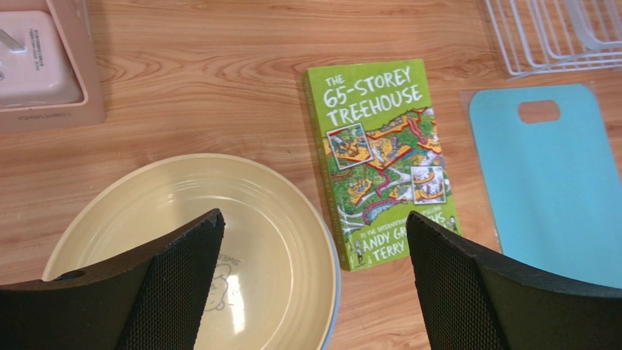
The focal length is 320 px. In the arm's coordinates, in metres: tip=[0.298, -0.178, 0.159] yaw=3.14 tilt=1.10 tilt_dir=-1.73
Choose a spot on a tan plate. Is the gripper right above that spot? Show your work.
Tan plate: at (270, 300)
Where the gripper would land: (266, 229)
Gap right in the picture ≈ 0.005 m
Gap up in the picture ≈ -0.060 m
Picture right, in the arm's axes = (cos(yaw), sin(yaw)) = (cos(3.14), sin(3.14)) = (-1.000, 0.002)
Picture up, in the arm's axes = (-sin(yaw), cos(yaw)) = (-0.002, -1.000)
Move = gap right × picture right + gap up × picture up = 0.005 × (-1.000, 0.002) + (-0.060) × (-0.002, -1.000) = (-0.005, 0.060) m
Goal = tip + move = (0.298, -0.178) + (-0.005, 0.060) = (0.293, -0.118) m
Distance to move = √((-0.005)² + 0.060²) = 0.060 m
Lined up (within 0.02 m)? 0.060 ≥ 0.02, so no
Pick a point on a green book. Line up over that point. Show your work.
Green book: at (368, 97)
Where the gripper would land: (266, 229)
Gap right in the picture ≈ 0.093 m
Gap up in the picture ≈ 0.132 m
Picture right, in the arm's axes = (cos(yaw), sin(yaw)) = (cos(3.14), sin(3.14)) = (-1.000, 0.002)
Picture up, in the arm's axes = (-sin(yaw), cos(yaw)) = (-0.002, -1.000)
Move = gap right × picture right + gap up × picture up = 0.093 × (-1.000, 0.002) + 0.132 × (-0.002, -1.000) = (-0.093, -0.132) m
Goal = tip + move = (0.298, -0.178) + (-0.093, -0.132) = (0.205, -0.310) m
Distance to move = √((-0.093)² + (-0.132)²) = 0.161 m
Lined up before the move (within 0.02 m)? 0.161 ≥ 0.02, so no
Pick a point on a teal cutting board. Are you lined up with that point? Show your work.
Teal cutting board: at (551, 178)
Where the gripper would land: (266, 229)
Gap right in the picture ≈ 0.379 m
Gap up in the picture ≈ 0.077 m
Picture right, in the arm's axes = (cos(yaw), sin(yaw)) = (cos(3.14), sin(3.14)) = (-1.000, 0.002)
Picture up, in the arm's axes = (-sin(yaw), cos(yaw)) = (-0.002, -1.000)
Move = gap right × picture right + gap up × picture up = 0.379 × (-1.000, 0.002) + 0.077 × (-0.002, -1.000) = (-0.379, -0.076) m
Goal = tip + move = (0.298, -0.178) + (-0.379, -0.076) = (-0.081, -0.254) m
Distance to move = √((-0.379)² + (-0.076)²) = 0.387 m
Lined up (within 0.02 m)? 0.387 ≥ 0.02, so no
